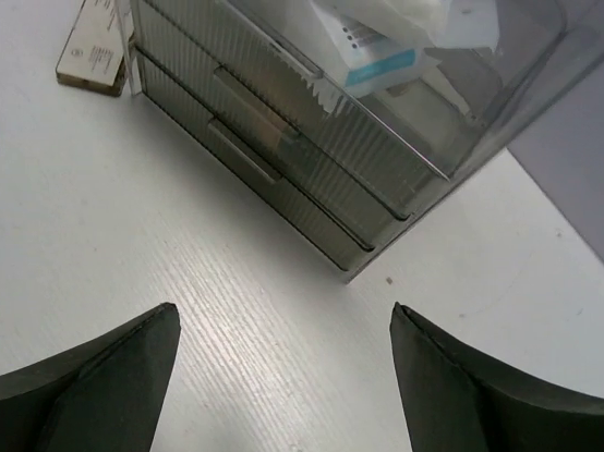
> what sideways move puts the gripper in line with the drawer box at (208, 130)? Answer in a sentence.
The arm's lateral step to align the jaws with the drawer box at (208, 130) is 2.8 inches left.
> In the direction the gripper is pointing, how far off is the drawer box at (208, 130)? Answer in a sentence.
In the gripper's forward direction, the gap from the tips to the drawer box at (208, 130) measures 8.8 inches.
